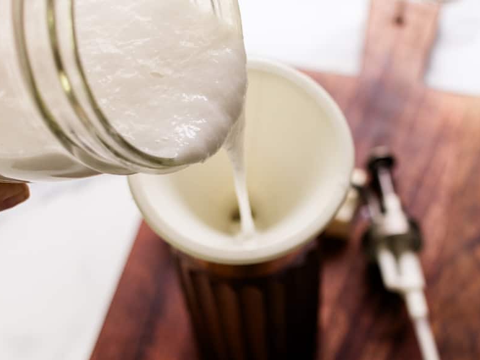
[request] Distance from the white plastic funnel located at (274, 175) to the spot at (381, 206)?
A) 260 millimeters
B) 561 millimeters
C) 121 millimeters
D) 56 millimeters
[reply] C
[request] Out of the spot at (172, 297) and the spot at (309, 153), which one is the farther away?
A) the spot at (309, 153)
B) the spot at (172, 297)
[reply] B
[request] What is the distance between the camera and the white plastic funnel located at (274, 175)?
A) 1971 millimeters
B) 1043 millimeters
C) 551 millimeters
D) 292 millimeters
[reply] C
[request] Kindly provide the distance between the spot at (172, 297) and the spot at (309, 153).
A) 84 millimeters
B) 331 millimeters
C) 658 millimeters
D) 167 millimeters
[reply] D
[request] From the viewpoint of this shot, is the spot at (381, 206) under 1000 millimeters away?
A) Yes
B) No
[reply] A
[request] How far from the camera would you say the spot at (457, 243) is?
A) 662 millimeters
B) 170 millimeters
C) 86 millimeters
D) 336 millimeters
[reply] A
